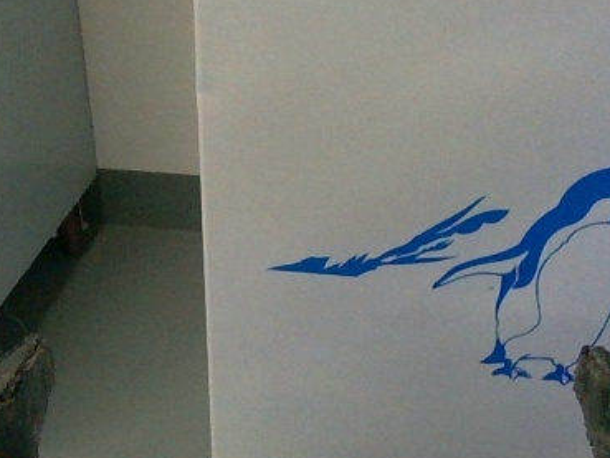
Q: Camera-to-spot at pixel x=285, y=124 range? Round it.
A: about 30 cm
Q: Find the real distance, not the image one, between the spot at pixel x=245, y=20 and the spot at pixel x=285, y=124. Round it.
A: about 5 cm
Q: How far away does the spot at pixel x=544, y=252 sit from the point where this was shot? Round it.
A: about 32 cm
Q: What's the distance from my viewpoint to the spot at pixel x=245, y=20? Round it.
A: about 27 cm
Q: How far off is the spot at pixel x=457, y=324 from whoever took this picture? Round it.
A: about 35 cm
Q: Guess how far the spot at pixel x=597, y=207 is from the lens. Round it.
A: about 31 cm
